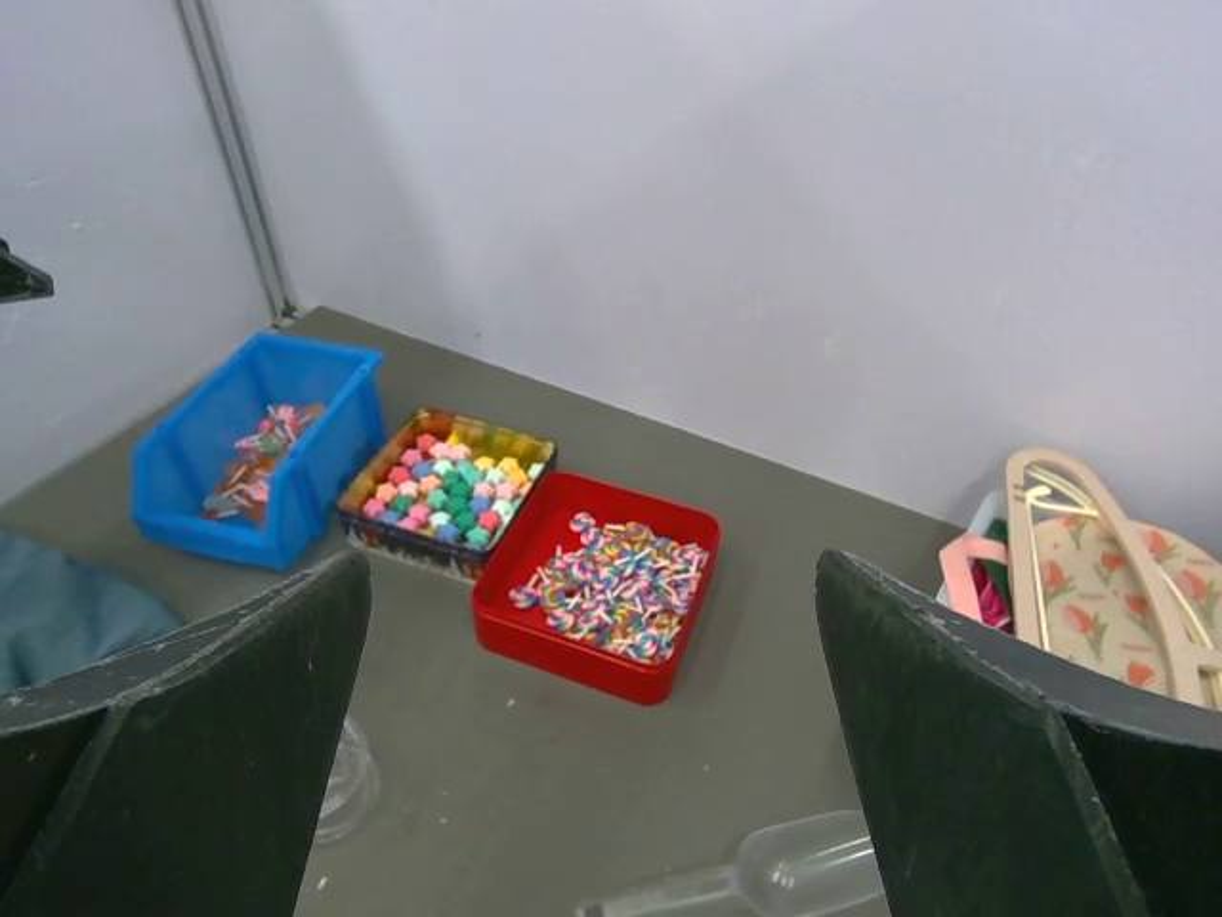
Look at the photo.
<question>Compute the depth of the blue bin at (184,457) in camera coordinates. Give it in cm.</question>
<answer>73.9 cm</answer>
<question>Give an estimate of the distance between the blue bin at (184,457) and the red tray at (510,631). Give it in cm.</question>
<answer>38.4 cm</answer>
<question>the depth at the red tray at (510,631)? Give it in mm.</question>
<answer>639 mm</answer>
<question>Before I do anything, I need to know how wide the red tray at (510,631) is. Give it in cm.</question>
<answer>19.5 cm</answer>
